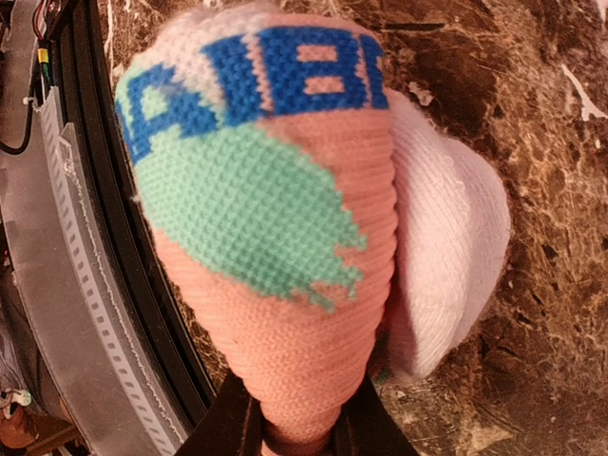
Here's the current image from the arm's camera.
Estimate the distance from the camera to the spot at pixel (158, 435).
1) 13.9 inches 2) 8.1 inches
2
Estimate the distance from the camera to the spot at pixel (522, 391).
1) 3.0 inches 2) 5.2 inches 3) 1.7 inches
1
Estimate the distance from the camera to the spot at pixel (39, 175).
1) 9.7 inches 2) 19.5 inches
1
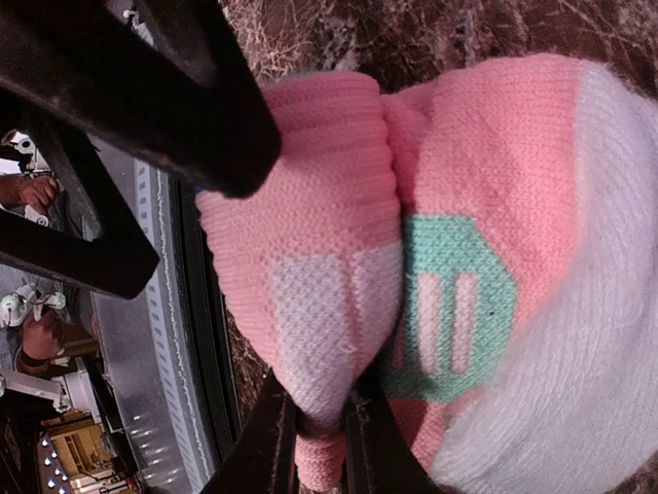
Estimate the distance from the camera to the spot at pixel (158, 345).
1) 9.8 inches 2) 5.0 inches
1
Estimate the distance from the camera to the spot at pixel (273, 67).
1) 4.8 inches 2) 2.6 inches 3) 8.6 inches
1
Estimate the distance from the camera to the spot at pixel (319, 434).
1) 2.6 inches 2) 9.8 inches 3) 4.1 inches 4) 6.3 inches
1
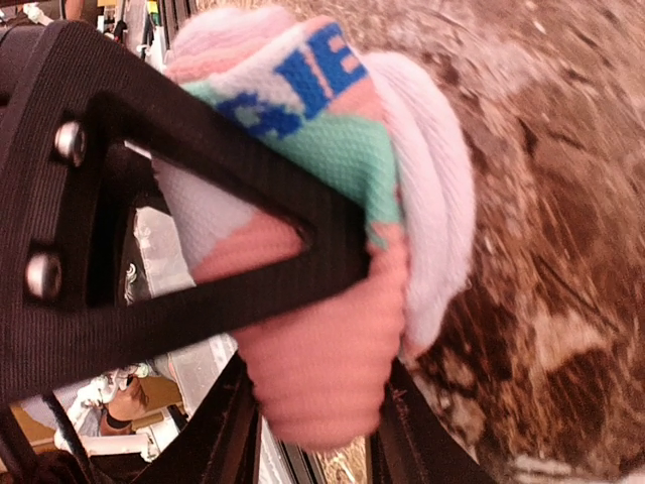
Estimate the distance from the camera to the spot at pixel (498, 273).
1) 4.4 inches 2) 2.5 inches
2
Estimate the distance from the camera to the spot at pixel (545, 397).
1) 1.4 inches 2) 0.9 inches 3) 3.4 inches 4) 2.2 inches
4
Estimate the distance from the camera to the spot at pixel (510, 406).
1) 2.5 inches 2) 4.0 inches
1
